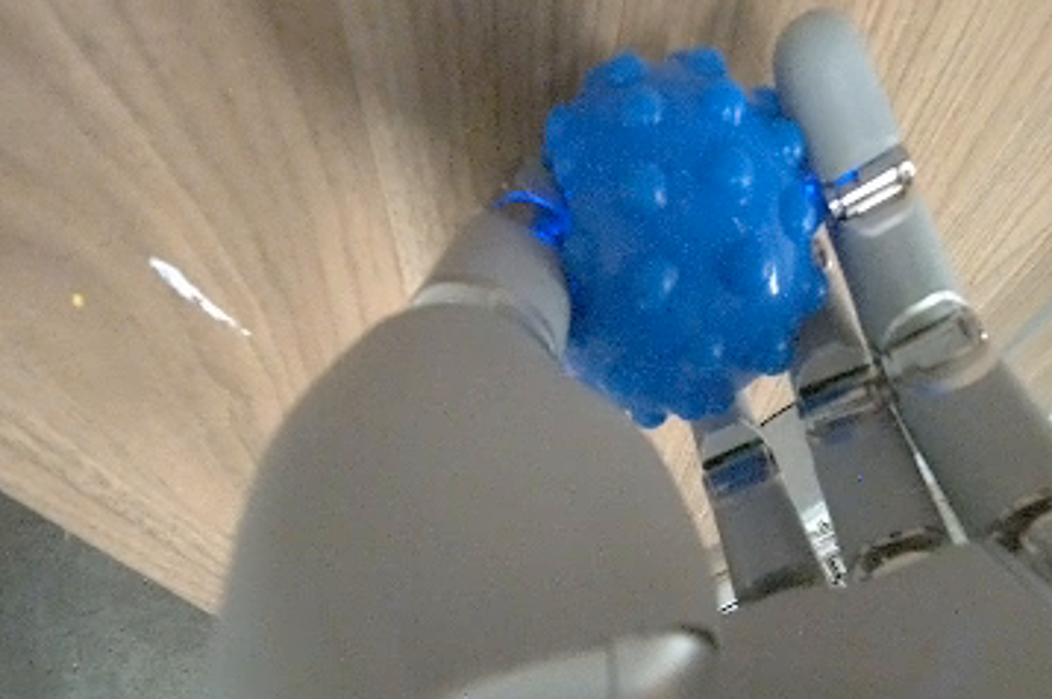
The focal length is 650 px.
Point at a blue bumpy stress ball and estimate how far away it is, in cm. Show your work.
Location: (674, 145)
Edge pixels: (558, 249), (818, 218)
Size in pixels = sqrt((818 - 558)^2 + (249 - 218)^2) = 262 px
True size: about 4.3 cm
Depth = focal length * true size / size in pixels = 650 * 4.3 / 262 = 10.7 cm
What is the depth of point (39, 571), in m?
0.917
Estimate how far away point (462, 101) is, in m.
0.128
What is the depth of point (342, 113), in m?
0.120
